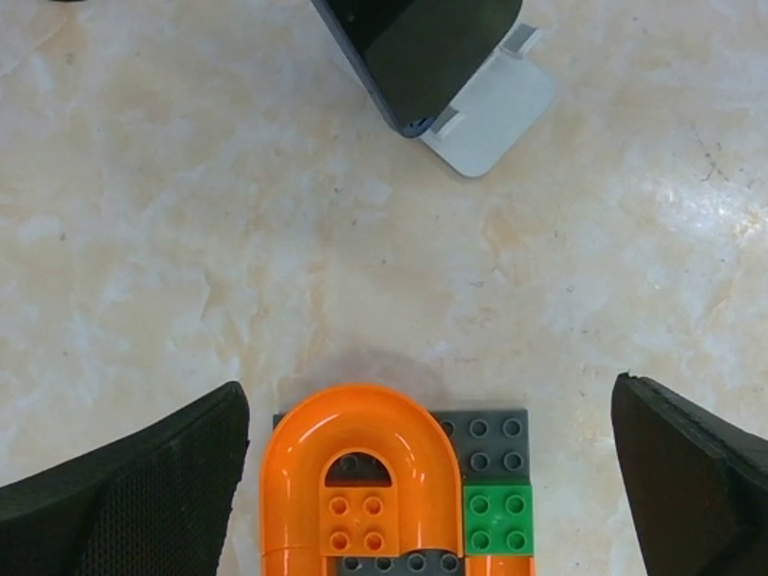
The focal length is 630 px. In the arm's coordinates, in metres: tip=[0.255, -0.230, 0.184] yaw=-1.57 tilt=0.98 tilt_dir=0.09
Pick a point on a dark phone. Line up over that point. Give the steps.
Dark phone: at (420, 20)
Spot straight below the gripper: (481, 386)
Gap right in the picture ≈ -0.009 m
Gap up in the picture ≈ 0.115 m
Picture right, in the arm's axes = (cos(yaw), sin(yaw)) = (cos(-1.57), sin(-1.57)) = (0.001, -1.000)
Picture up, in the arm's axes = (-sin(yaw), cos(yaw)) = (1.000, 0.001)
Move = gap right * picture right + gap up * picture up = -0.009 * (0.001, -1.000) + 0.115 * (1.000, 0.001) = (0.115, 0.009) m
Target = tip + move = (0.255, -0.230) + (0.115, 0.009) = (0.370, -0.221) m
Length of the move = sqrt(0.115^2 + 0.009^2) = 0.115 m
Lined up already (within 0.02 m)? 0.115 >= 0.02, so no
